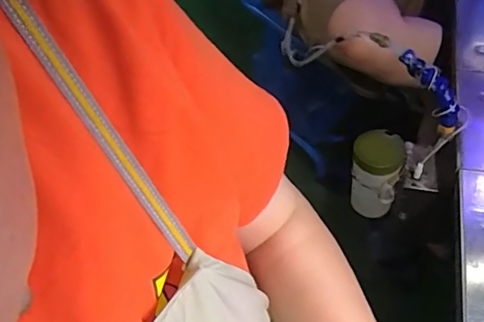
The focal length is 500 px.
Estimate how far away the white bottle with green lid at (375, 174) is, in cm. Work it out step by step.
Opposite edges: (381, 129), (374, 218)
Actual size ≈ 14.0 cm
Size in the image = √((381 - 374)² + (218 - 129)²) = 89 px
Depth = focal length × actual size / size in the image = 500 × 14.0 / 89 = 78.7 cm
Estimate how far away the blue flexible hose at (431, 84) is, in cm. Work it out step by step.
Opposite edges: (407, 49), (455, 128)
Actual size ≈ 12.5 cm
Size in the image = √((455 - 407)² + (128 - 49)²) = 92 px
Depth = focal length × actual size / size in the image = 500 × 12.5 / 92 = 67.9 cm
